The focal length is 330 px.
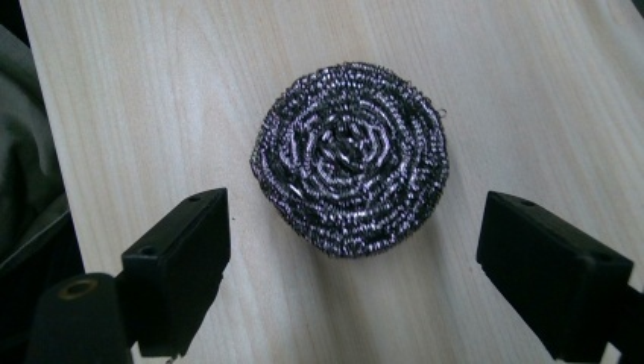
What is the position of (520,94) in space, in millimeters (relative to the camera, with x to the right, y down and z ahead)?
(77, -34, 128)

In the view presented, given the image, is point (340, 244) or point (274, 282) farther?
point (274, 282)

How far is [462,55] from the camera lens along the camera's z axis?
0.13 meters

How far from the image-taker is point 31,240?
0.22 m

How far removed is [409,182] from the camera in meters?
0.09

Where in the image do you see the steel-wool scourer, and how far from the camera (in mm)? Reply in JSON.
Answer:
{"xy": [350, 158], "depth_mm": 91}

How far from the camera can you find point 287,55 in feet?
0.44

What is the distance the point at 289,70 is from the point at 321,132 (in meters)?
0.05

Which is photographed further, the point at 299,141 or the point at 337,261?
the point at 337,261

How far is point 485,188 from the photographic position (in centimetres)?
12.7

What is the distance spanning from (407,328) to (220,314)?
7.4 cm

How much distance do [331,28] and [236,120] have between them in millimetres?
54

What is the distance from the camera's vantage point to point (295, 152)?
9.3cm

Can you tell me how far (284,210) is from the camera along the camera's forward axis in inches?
3.78

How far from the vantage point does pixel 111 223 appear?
0.14 metres

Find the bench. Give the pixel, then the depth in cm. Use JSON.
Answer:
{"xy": [532, 91], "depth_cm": 12.7}

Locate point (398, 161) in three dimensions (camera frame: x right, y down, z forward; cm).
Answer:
(2.1, -0.6, 9.1)

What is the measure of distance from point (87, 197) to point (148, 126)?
0.04 m
